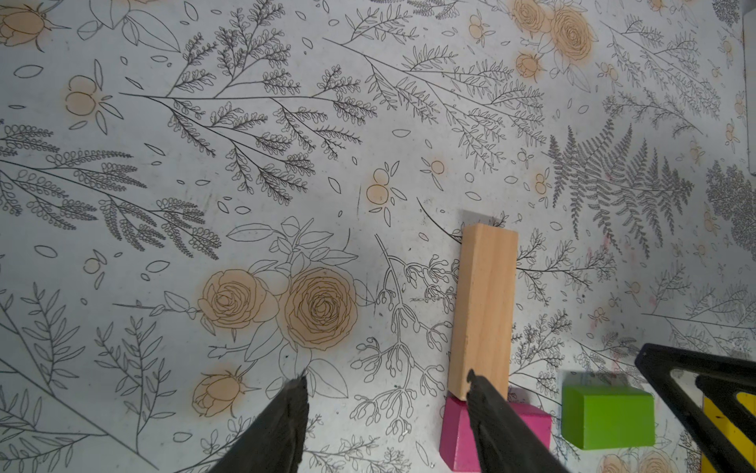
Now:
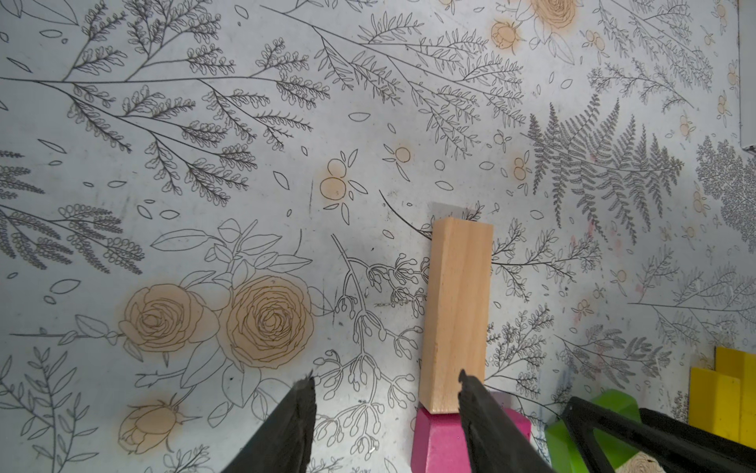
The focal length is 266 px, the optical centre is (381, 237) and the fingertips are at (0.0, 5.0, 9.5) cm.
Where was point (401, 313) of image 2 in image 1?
[433, 308]
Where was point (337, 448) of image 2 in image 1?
[374, 428]
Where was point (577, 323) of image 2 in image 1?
[593, 328]
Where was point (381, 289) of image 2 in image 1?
[416, 286]
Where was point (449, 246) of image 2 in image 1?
[478, 249]
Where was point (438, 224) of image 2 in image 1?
[468, 230]
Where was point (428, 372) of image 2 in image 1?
[457, 363]
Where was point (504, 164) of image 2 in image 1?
[527, 179]
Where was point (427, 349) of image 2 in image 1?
[457, 342]
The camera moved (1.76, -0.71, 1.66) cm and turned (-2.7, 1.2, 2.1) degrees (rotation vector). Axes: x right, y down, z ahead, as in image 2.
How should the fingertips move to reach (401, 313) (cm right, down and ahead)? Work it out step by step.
Same point in image 1: (433, 308)
Lens distortion: small
Corrected for the turn = (433, 308) rotated by (2.7, -1.2, -2.1) degrees = (429, 293)
Parallax in x = 429 - 401 = 28 px
Pixels from centre = 429 - 381 = 48 px
Depth = (focal length * move right - pixels from centre * move ahead) / parallax = (266 * 1.76 - 48 * 1.66) / 28 = (468.16 - 79.68) / 28 = 388.48 / 28 = 13.9 cm
Right of the camera: about 1.1 cm
Down from the camera: about 3.7 cm
Offset = (right, down, depth) - fingertips = (1.1, 3.7, 13.9) - (0.0, 5.0, 9.5) = (1.1, -1.3, 4.4) cm
Would closing now pinch that exact spot? no
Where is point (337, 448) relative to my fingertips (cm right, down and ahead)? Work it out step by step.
Same point in image 1: (374, 428)
Lens distortion: small
Corrected for the turn = (374, 428) rotated by (2.7, -1.2, -2.1) degrees = (375, 410)
Parallax in x = 375 - 337 = 38 px
Pixels from centre = 375 - 381 = -6 px
Depth = (focal length * move right - pixels from centre * move ahead) / parallax = (266 * 1.76 - (-6) * 1.66) / 38 = (468.16 - (-9.96)) / 38 = 478.12 / 38 = 12.6 cm
Right of the camera: about -2.1 cm
Down from the camera: about 9.4 cm
Offset = (right, down, depth) - fingertips = (-2.1, 9.4, 12.6) - (0.0, 5.0, 9.5) = (-2.1, 4.4, 3.1) cm
Would closing now pinch that exact spot? no
